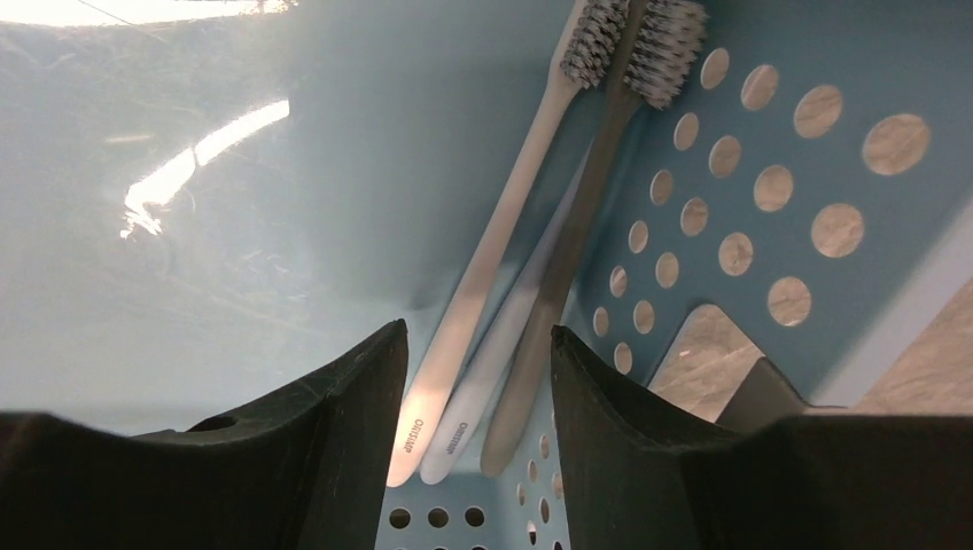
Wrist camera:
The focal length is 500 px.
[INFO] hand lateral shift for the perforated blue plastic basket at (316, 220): left 0.044 m
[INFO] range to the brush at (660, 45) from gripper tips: 0.090 m
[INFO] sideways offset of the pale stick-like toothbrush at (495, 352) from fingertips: right 0.006 m
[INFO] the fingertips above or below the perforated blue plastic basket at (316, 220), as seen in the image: below
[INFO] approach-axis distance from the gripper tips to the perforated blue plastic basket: 0.018 m
